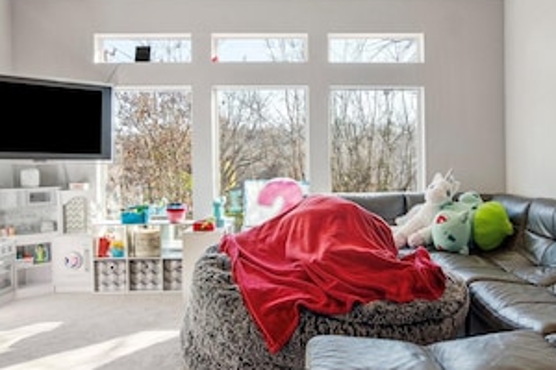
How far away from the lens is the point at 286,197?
4.89 meters

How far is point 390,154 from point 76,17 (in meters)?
3.21

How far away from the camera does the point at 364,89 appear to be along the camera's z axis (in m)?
5.15

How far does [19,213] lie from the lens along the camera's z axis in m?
4.91

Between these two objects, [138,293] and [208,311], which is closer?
[208,311]

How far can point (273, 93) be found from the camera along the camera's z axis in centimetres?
518

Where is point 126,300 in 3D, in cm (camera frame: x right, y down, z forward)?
(-123, 94, 458)

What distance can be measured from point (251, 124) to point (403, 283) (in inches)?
115

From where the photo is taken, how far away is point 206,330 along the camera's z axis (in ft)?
9.24

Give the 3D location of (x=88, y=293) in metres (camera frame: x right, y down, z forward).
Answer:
(-1.64, 0.93, 4.87)

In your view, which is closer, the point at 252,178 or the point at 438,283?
the point at 438,283

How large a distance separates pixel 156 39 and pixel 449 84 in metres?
2.82

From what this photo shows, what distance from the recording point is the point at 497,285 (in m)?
2.90

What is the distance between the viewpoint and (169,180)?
526 centimetres

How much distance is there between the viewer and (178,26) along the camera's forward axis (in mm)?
5085

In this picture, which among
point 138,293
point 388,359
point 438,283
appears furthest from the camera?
point 138,293

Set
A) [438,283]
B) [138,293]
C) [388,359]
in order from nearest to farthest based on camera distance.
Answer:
[388,359]
[438,283]
[138,293]

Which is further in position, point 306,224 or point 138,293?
point 138,293

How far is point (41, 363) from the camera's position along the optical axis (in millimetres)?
3212

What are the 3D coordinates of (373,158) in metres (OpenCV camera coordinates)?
(0.93, -0.27, 5.20)

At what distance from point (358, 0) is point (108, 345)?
3.62 metres

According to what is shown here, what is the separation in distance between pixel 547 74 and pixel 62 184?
4.35 m

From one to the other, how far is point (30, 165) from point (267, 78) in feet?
7.69
